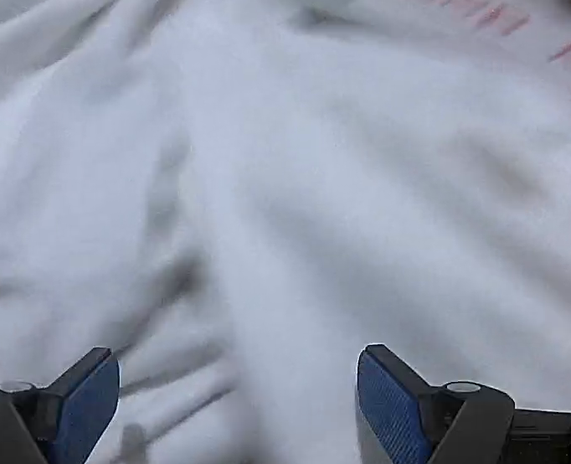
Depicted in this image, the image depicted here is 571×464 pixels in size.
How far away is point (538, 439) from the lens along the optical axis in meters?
0.087

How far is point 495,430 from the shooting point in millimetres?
83

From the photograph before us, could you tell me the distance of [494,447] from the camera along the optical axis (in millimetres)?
78

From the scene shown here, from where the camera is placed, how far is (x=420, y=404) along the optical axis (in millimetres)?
102

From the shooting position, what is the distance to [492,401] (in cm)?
9.3
